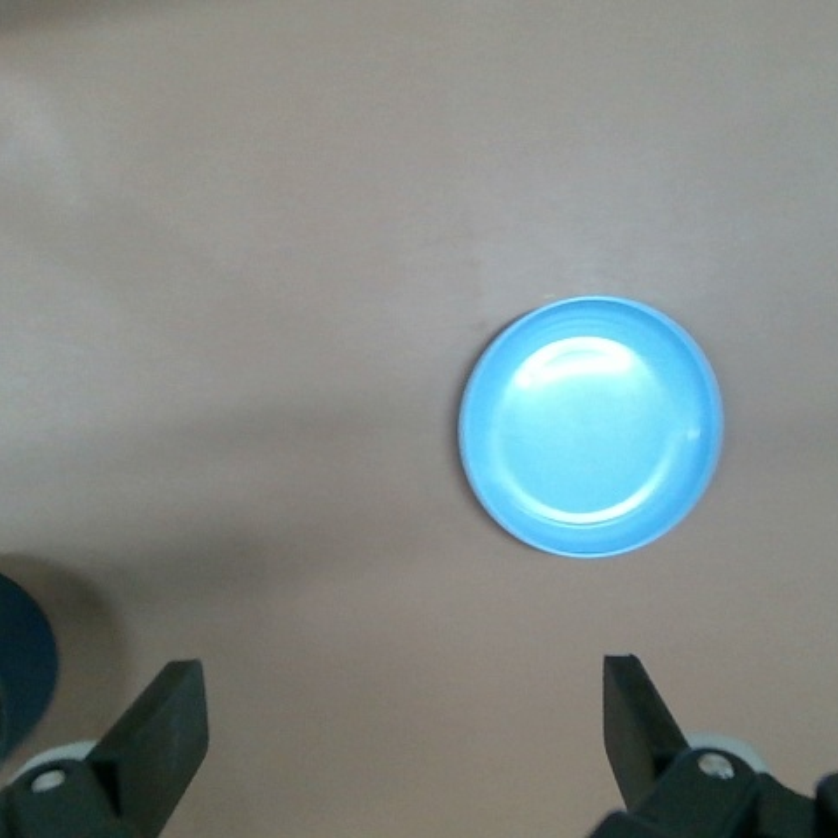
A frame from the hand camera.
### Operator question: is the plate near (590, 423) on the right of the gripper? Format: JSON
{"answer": true}

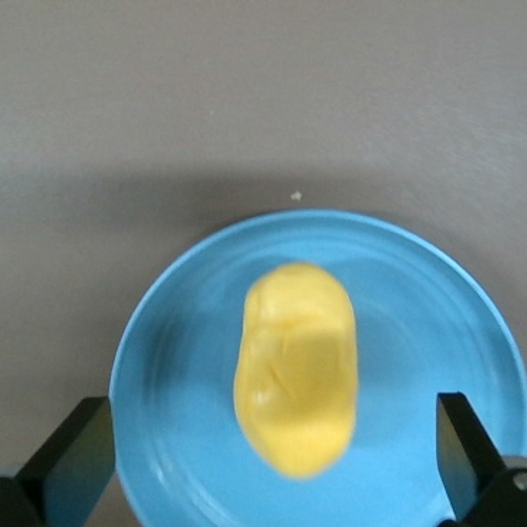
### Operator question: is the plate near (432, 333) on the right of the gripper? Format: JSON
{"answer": true}

